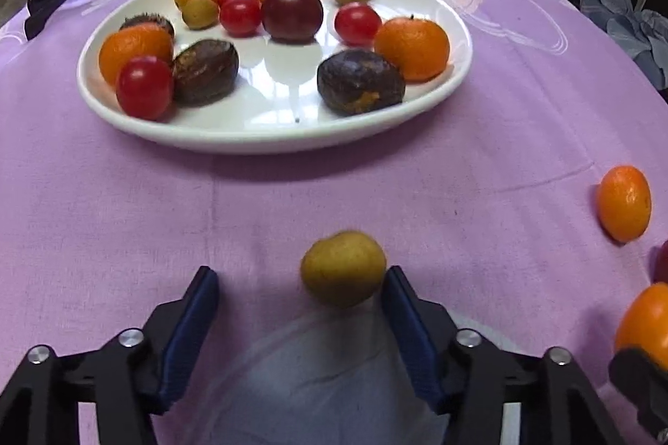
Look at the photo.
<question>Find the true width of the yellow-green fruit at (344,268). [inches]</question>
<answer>1 in.</answer>
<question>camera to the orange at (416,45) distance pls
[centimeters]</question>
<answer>16 cm.</answer>
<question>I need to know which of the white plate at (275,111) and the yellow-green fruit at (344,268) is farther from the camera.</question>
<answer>The white plate.</answer>
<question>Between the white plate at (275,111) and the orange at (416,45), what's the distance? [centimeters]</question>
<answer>8 cm.</answer>
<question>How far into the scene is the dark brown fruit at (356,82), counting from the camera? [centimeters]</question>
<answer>14 cm.</answer>
